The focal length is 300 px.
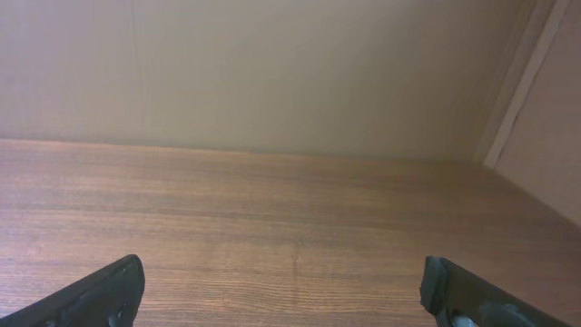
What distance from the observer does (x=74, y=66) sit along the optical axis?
0.550 meters

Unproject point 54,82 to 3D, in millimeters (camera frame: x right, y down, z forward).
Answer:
(-448, -155, 560)

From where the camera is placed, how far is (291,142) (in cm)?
64.3

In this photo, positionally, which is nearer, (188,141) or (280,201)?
(280,201)

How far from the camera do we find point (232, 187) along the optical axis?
495mm

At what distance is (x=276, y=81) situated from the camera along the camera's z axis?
0.584m

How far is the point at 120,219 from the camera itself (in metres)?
0.397

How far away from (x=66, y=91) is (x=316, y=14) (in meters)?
0.502

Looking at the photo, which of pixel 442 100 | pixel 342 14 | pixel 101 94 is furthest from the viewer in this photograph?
pixel 442 100

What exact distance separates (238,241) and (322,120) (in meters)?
0.341

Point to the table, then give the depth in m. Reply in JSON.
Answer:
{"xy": [290, 209], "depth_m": 0.454}

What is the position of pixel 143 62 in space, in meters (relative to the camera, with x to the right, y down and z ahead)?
(-0.272, -0.191, 0.554)

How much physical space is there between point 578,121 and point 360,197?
0.379 meters

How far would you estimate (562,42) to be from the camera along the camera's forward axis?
518 mm

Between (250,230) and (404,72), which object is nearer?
(250,230)

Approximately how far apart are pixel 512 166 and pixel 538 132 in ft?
0.286

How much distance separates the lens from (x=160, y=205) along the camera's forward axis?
43.2cm

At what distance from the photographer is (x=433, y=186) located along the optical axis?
1.844 ft
